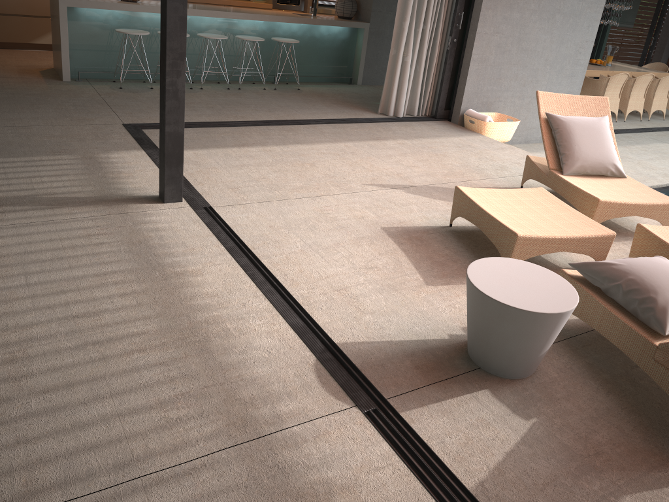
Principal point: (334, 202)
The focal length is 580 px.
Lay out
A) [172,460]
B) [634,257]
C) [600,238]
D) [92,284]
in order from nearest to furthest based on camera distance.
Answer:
[172,460] → [92,284] → [600,238] → [634,257]

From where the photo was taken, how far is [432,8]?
662cm

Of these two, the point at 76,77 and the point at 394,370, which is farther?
the point at 76,77

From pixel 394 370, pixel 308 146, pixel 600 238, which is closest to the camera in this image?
pixel 394 370

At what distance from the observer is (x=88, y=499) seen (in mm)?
1700

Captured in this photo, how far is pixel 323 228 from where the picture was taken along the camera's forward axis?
374 cm

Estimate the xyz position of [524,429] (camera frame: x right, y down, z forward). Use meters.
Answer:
(0.73, 0.87, 2.23)

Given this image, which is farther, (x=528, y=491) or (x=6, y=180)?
(x=6, y=180)

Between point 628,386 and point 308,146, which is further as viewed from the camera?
point 308,146

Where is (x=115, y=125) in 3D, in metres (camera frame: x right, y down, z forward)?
(-1.99, -0.70, 5.25)

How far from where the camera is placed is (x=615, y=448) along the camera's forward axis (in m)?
2.19

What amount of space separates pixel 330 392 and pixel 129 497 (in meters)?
0.81

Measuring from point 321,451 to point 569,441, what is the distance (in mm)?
962

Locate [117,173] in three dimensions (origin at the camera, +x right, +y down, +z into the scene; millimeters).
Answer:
(-1560, -208, 4145)

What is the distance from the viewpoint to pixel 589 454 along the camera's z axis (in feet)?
7.03

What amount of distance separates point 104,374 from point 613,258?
3211 mm

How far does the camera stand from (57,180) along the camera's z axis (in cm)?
389

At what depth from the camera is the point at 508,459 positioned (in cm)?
207

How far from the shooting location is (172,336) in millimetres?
2463

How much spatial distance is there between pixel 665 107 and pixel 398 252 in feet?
30.7

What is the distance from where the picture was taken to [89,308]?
2.58 m

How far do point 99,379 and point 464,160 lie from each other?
4.20m

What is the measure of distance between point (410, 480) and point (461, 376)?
0.67 meters
